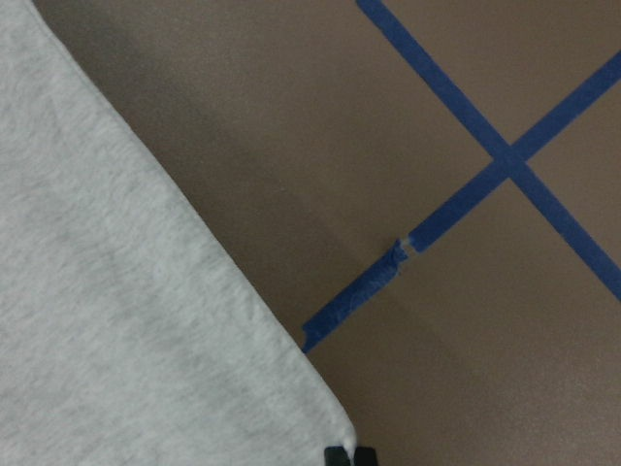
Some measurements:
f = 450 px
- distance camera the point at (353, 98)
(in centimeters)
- 20.3 cm
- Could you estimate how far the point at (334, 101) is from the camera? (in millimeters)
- 203 mm
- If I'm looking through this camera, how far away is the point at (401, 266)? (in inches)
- 7.7 in
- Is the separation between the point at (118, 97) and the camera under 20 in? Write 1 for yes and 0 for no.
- 1
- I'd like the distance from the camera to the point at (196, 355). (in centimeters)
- 17.4 cm
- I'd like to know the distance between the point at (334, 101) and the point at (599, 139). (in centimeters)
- 12.2 cm
